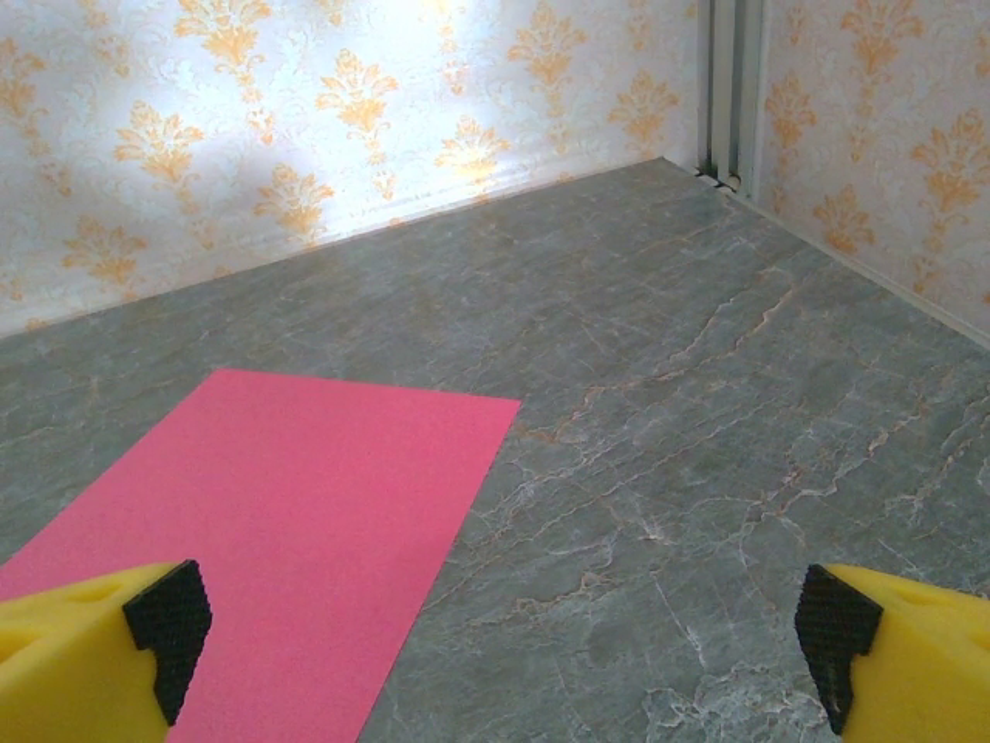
The fingertips would draw level with the pink paper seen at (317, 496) after a forward move of 0.137 meters.
For alignment with the pink paper, the direction of travel is left.
